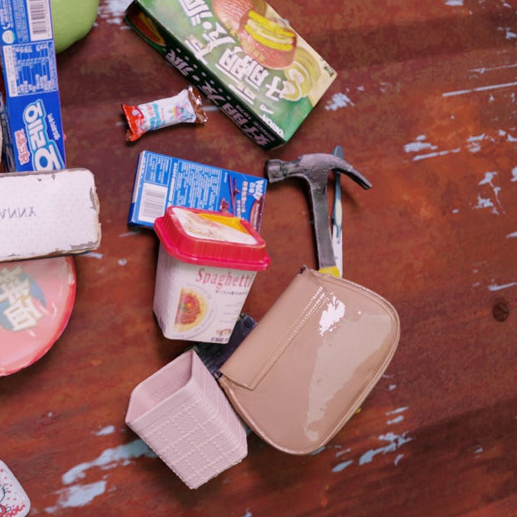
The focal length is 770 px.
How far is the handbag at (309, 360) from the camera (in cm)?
87.0
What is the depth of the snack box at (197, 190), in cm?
90.3
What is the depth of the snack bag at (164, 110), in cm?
89.4
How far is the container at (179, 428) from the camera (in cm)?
84.5
